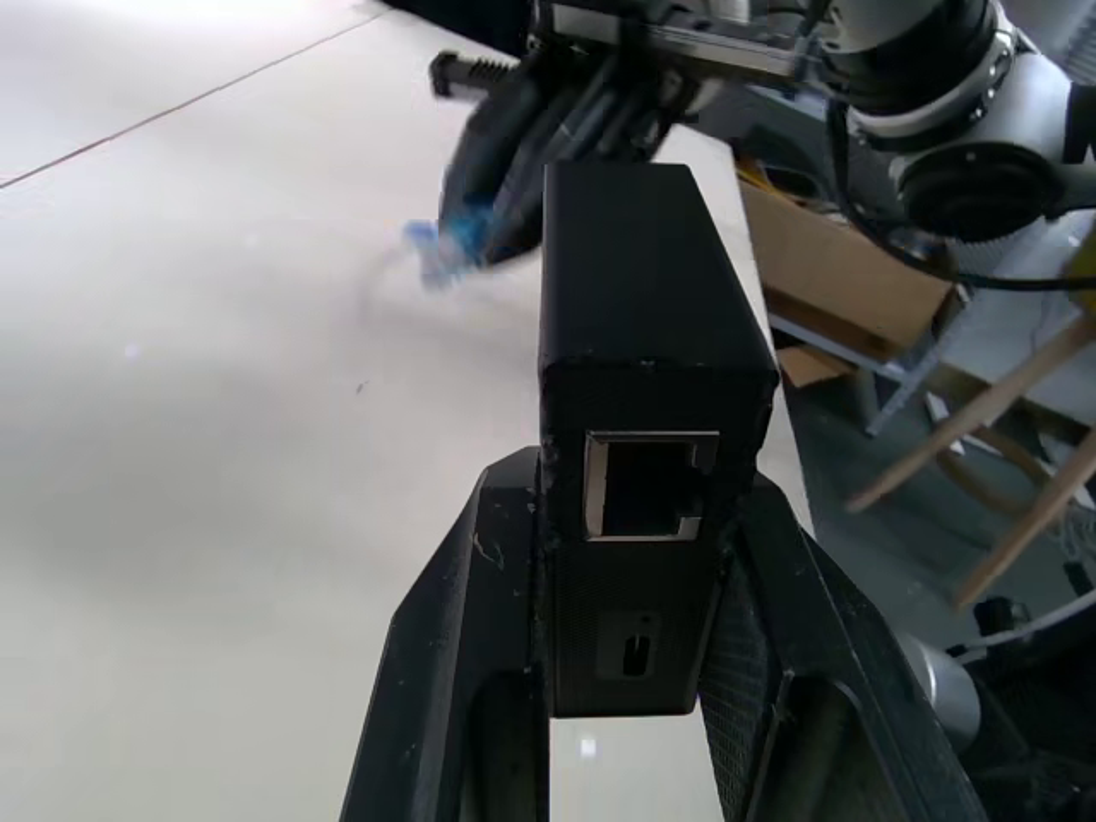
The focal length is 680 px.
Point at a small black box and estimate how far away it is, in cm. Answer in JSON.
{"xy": [656, 360], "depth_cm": 6.3}
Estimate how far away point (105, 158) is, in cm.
32.1
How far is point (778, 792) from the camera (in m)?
0.065
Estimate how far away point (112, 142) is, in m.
0.332
